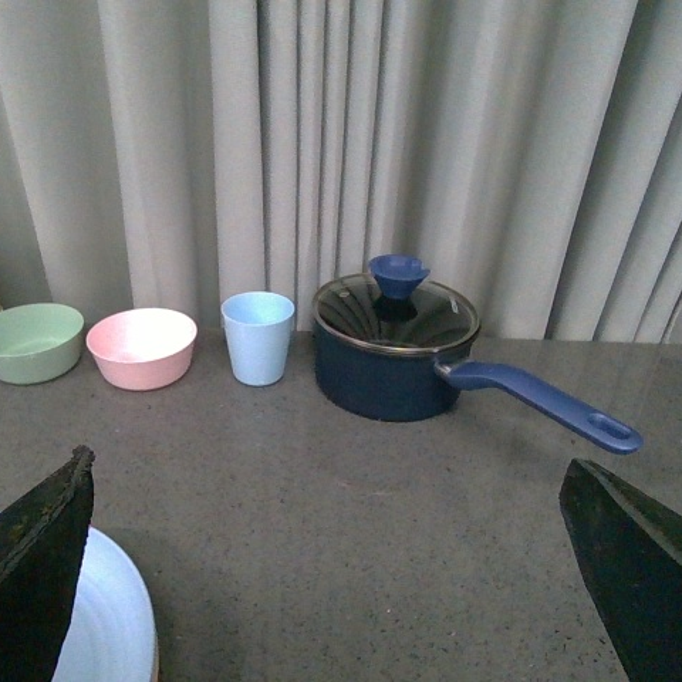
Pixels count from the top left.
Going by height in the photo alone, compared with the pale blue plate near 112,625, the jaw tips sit higher.
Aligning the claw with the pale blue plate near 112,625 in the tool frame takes 106 millimetres left and 243 millimetres down.
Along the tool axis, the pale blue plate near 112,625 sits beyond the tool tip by 132 millimetres.
